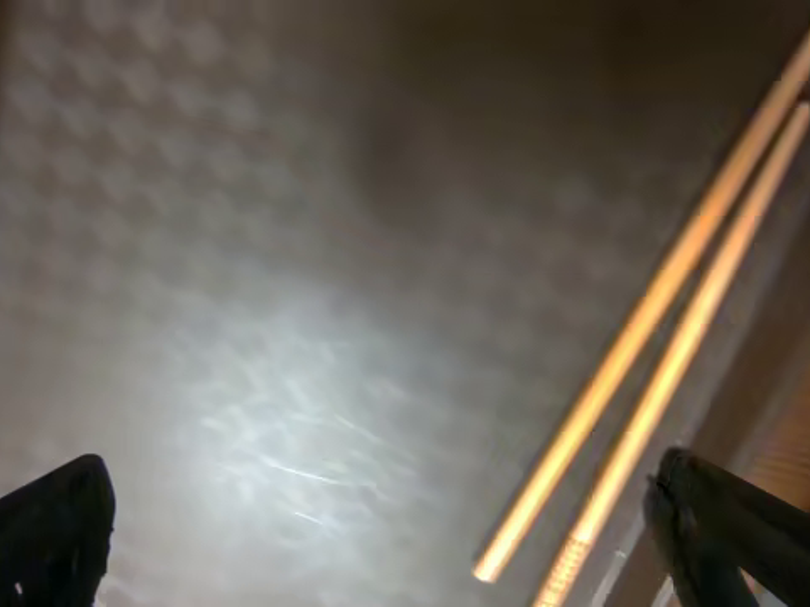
In this camera frame, the fingers aim at the chopstick at 745,154 once they move up.
The along-axis distance from the fingertips to the chopstick at 745,154 works out to 11.3 cm.
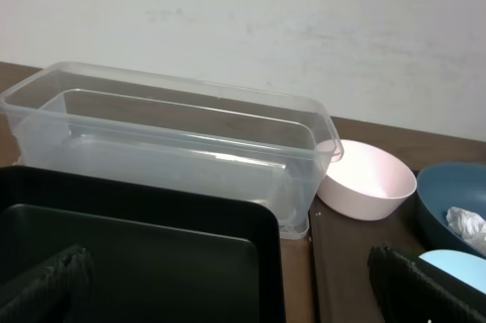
In this camera frame, the fingers aim at the small light blue bowl at 480,274 once they move down.
The along-axis distance from the fingertips to the small light blue bowl at 480,274 works out to 12.7 cm.
